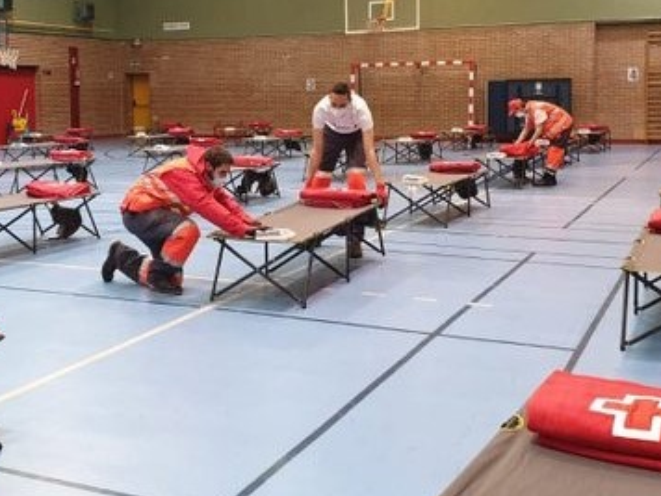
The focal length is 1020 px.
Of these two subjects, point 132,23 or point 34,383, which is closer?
point 34,383

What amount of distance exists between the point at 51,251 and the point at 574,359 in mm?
6034

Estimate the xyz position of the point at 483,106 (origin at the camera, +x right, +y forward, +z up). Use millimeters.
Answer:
(4197, 28328, 3892)

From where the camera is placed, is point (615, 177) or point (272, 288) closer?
point (272, 288)

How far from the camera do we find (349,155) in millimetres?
11337

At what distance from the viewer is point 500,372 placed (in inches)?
234

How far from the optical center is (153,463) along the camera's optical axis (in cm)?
447

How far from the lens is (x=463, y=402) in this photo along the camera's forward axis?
17.6 ft

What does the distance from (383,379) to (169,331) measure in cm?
179

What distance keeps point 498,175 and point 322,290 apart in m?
10.6

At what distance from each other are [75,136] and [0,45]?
5.44 metres

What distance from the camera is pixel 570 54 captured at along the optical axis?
27.2 metres

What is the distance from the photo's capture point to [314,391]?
5.55 m

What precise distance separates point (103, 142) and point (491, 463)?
94.3ft

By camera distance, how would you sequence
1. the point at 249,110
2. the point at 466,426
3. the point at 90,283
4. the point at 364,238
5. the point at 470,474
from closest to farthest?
the point at 470,474 → the point at 466,426 → the point at 90,283 → the point at 364,238 → the point at 249,110

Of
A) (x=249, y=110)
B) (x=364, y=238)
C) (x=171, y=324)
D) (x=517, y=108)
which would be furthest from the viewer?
(x=249, y=110)

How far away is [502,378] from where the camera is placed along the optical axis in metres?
5.82

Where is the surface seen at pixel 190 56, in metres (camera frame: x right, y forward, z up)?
(-4.43, 31.75, 6.04)

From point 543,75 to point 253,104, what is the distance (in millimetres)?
8837

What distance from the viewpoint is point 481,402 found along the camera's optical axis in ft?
17.6

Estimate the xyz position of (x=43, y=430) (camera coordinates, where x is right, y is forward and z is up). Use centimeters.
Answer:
(-140, 490, -89)

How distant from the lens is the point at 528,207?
13.9 meters

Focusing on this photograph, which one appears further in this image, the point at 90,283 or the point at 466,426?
the point at 90,283
